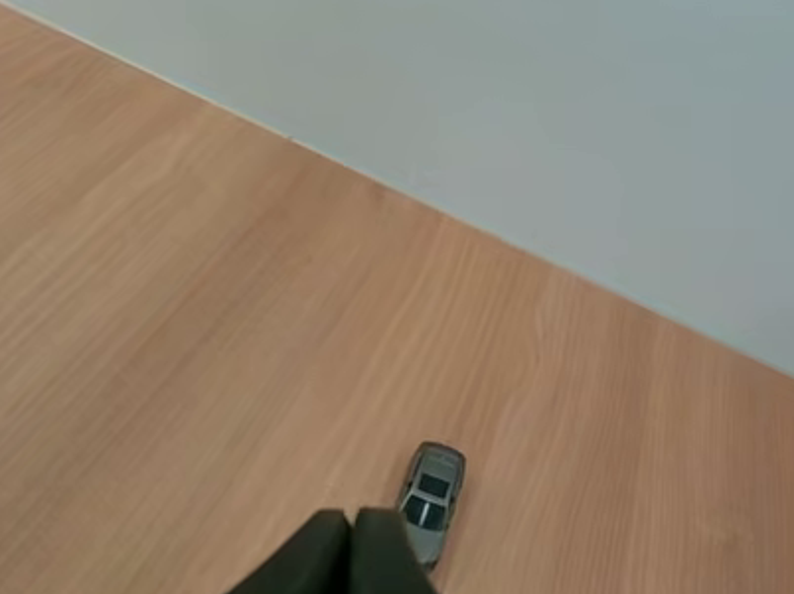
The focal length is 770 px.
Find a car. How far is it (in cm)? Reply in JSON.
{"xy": [435, 472], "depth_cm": 35.8}
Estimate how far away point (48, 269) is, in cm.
39.1
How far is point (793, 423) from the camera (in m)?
0.506
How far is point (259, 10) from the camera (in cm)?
48.0
